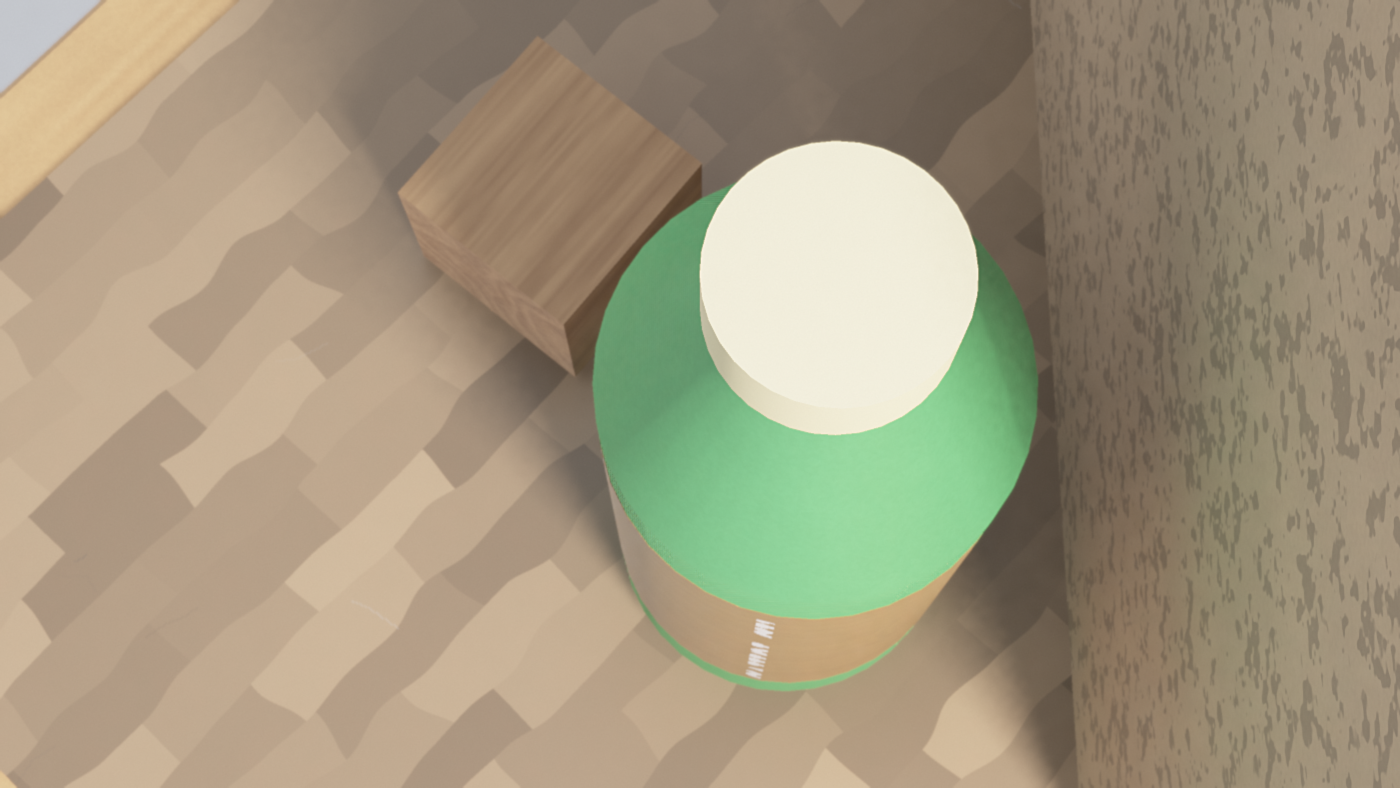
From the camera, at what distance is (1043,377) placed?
39.9 cm

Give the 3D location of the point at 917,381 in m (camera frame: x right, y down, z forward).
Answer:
(0.023, -0.001, 0.233)

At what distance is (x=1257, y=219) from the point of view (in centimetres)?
25.5

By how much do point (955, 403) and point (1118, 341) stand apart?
0.284 ft

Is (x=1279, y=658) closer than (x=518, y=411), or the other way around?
(x=1279, y=658)

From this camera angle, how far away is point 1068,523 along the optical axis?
1.268 feet

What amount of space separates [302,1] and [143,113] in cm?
3.7

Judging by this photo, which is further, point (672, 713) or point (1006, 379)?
point (672, 713)

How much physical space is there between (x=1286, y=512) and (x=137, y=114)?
247 mm

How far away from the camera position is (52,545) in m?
0.392

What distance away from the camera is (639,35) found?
0.414m

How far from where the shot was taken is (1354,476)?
220 millimetres

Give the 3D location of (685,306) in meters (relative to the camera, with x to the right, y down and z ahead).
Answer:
(-0.002, -0.010, 0.261)

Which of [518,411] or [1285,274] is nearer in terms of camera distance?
[1285,274]

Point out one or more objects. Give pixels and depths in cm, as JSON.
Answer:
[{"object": "block", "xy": [548, 200], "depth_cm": 36.8}]

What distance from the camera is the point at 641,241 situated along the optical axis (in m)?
0.371

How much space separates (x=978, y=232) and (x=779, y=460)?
0.524 ft

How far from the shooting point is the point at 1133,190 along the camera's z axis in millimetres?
325
